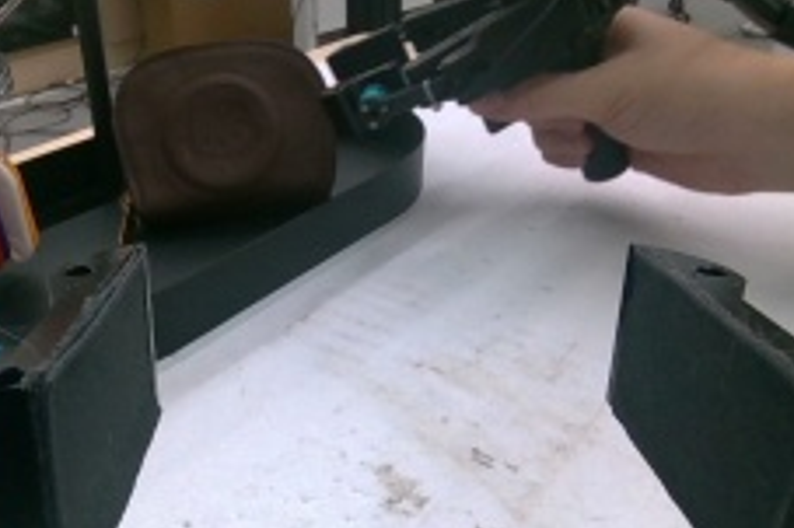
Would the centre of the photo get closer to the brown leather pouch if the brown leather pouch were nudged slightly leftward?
no
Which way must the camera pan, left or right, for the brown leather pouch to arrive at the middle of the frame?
left
